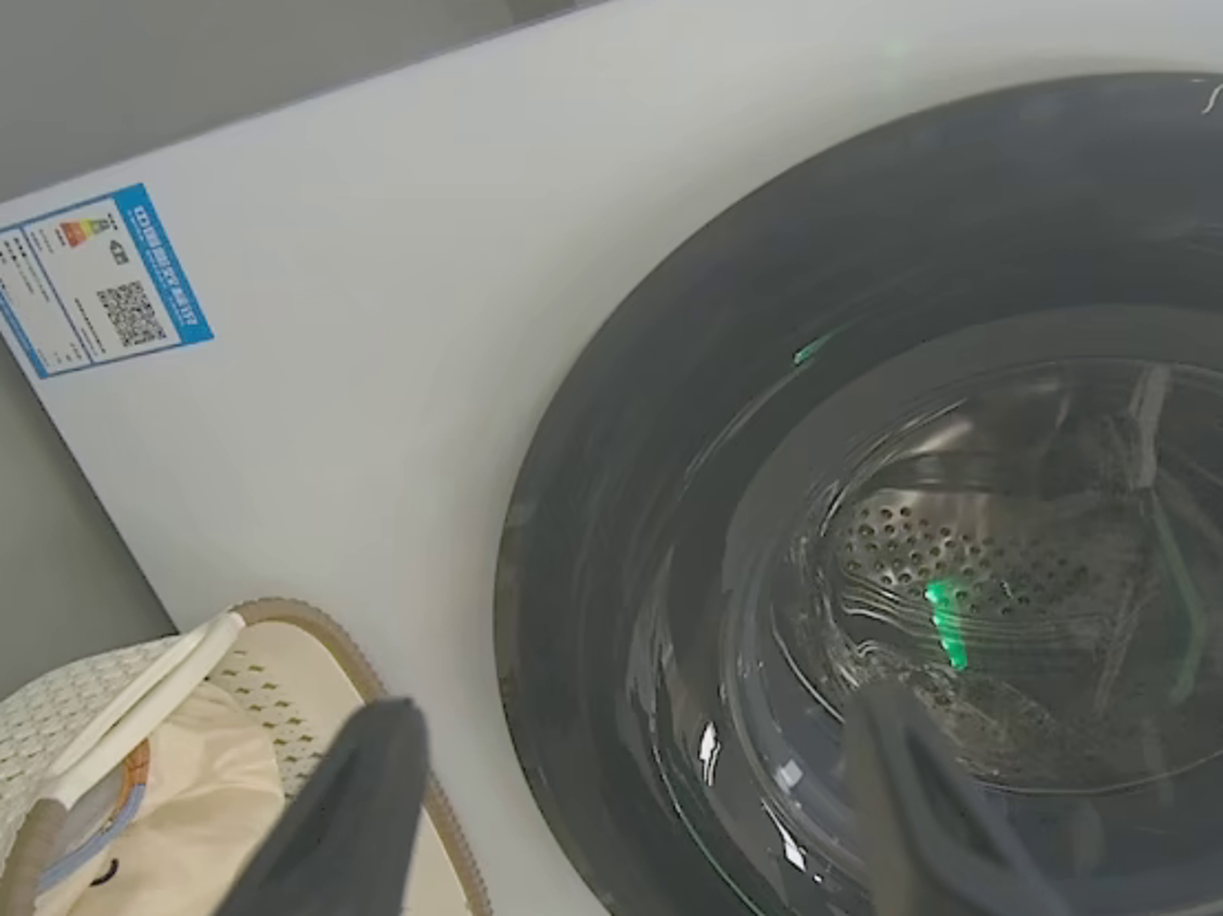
What are the coordinates, in cm, of the small blue label sticker in a camera-centered frame with axes x right, y down, z forward?
[-23.5, -10.4, 44.5]
